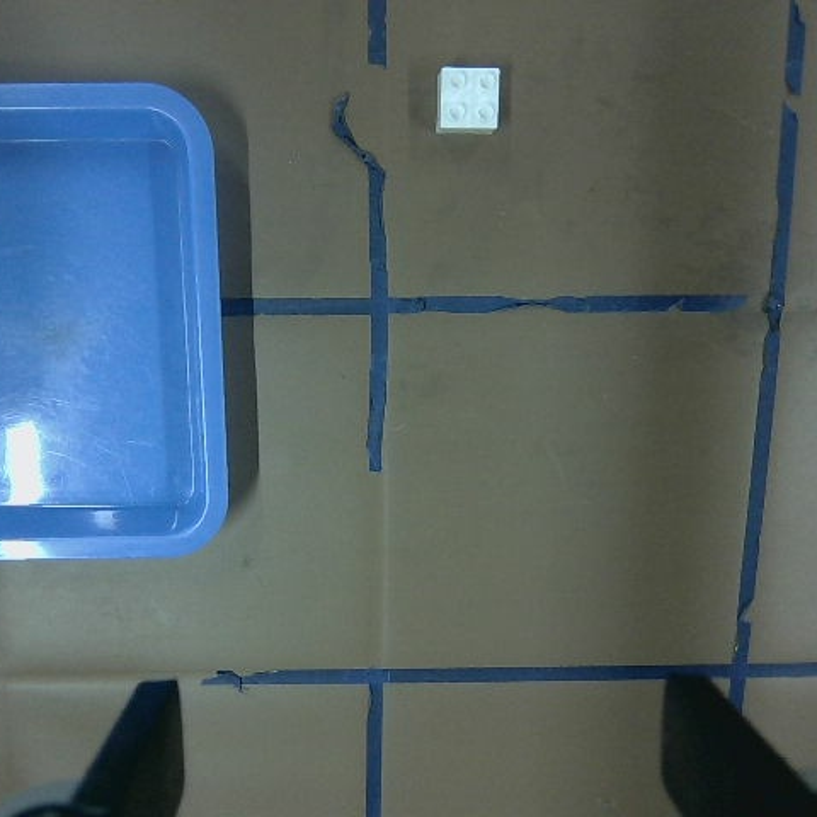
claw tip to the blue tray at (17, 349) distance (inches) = 15.3
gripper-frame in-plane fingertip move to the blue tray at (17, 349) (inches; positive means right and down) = (-8.5, -2.3)
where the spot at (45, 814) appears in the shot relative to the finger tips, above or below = below
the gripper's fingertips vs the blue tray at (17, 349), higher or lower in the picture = lower
